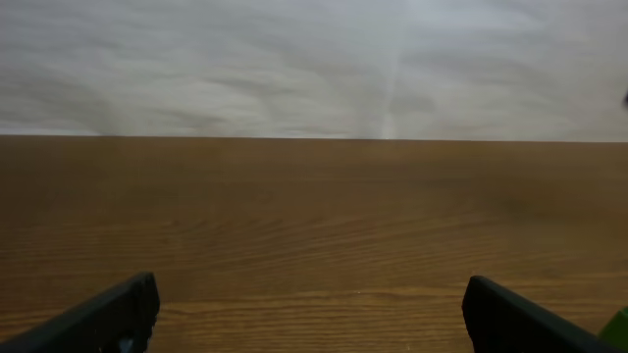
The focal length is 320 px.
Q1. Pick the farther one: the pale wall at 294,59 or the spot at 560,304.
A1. The pale wall at 294,59

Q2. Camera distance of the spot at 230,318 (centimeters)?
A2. 28.1 centimeters

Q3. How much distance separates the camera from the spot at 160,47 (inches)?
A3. 21.0 inches

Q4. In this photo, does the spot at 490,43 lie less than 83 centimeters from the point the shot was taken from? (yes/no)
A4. Yes

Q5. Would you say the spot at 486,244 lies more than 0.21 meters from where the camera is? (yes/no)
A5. Yes

